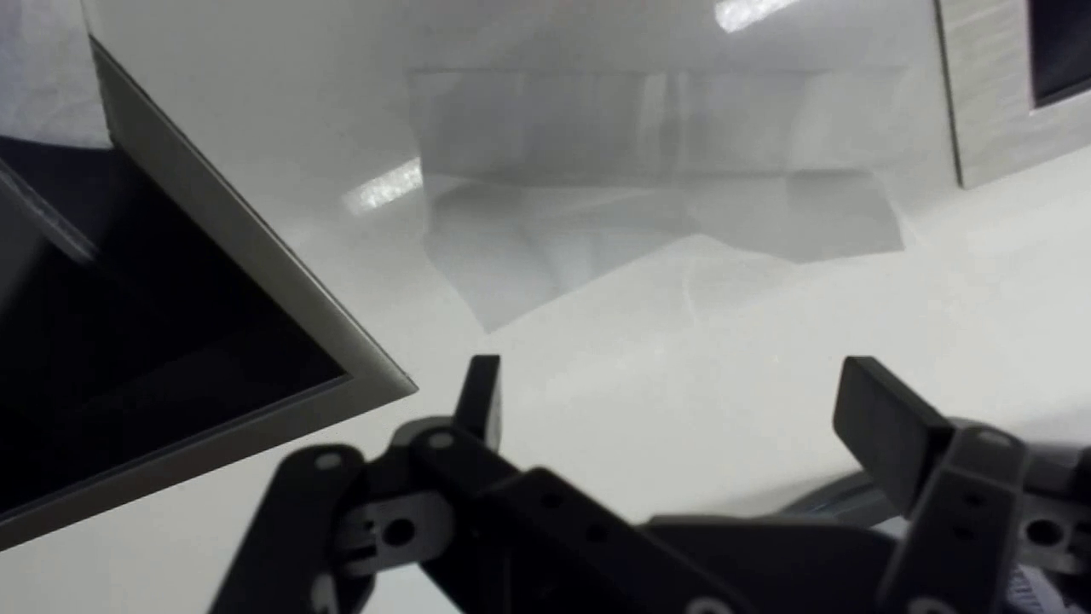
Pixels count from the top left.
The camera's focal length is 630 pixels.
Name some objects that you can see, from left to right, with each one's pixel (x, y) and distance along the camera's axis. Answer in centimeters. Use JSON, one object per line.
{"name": "silver framed black panel", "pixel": [372, 379], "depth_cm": 22.4}
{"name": "silver framed black panel", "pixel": [1001, 131], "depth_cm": 16.1}

